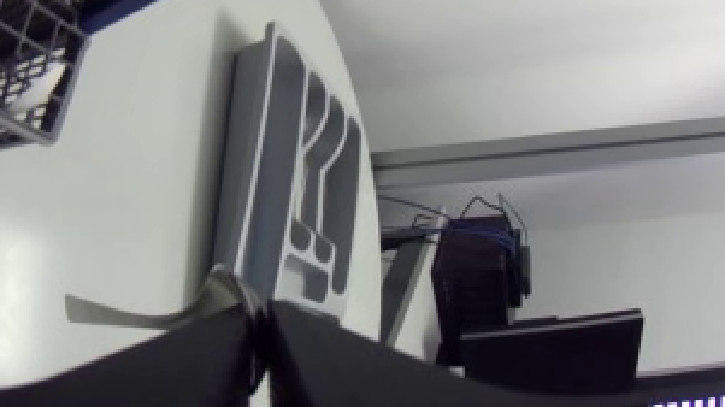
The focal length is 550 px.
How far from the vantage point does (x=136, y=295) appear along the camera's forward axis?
1.394 feet

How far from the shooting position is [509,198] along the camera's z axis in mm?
1882

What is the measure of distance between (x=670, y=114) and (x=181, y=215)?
1.283 m

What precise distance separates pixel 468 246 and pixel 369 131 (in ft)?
1.357

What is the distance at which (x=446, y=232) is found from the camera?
1.543 m

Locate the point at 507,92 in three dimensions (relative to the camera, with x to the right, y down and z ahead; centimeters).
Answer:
(33.8, -24.8, 121.1)

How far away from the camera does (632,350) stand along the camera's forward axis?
119.9cm

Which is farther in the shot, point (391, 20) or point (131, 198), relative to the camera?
point (391, 20)

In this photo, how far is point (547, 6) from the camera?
3.020 feet

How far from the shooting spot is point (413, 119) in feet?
4.375

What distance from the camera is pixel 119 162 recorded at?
41.6 centimetres

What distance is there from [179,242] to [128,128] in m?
0.119

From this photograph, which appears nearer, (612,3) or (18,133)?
(18,133)

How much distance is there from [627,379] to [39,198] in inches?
53.66

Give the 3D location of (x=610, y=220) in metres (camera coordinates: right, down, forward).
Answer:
(1.046, 0.080, 2.126)

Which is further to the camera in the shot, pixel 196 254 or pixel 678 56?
pixel 678 56

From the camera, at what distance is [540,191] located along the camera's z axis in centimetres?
182.8
